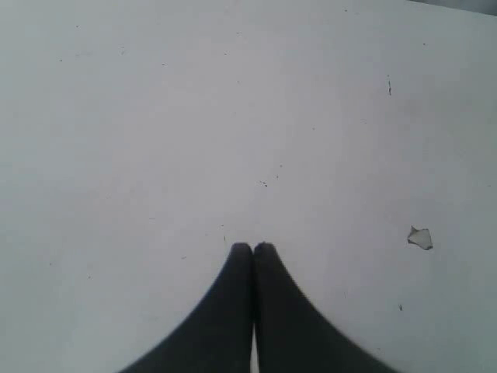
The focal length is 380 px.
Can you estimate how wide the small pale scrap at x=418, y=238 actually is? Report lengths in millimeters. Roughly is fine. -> 19
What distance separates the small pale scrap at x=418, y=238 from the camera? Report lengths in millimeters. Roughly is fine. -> 318
